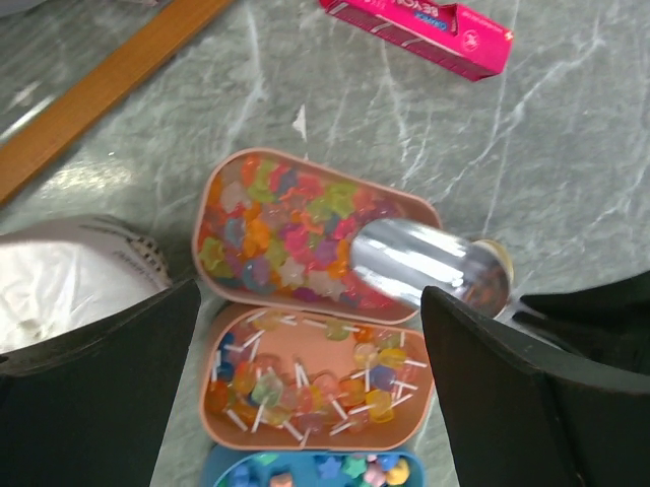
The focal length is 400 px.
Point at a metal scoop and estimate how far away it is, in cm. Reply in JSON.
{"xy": [400, 256], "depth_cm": 28.2}
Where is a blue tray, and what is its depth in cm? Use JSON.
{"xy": [221, 461], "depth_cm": 28.3}
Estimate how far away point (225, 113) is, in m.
0.282
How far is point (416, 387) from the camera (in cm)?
34.3
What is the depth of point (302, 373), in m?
0.315
